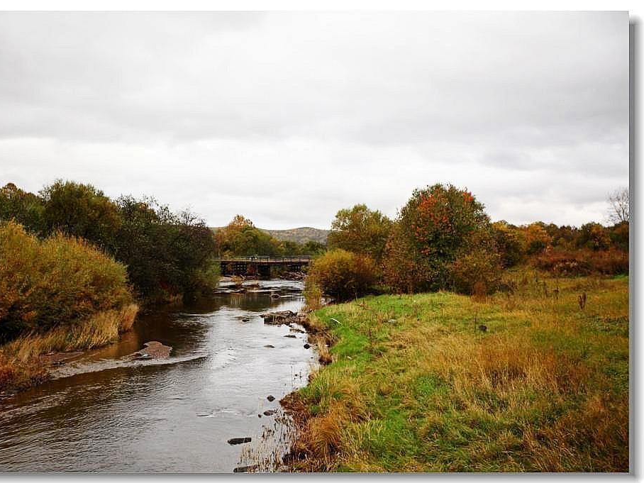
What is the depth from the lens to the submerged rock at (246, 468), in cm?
679.7
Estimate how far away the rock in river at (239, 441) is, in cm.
784.4
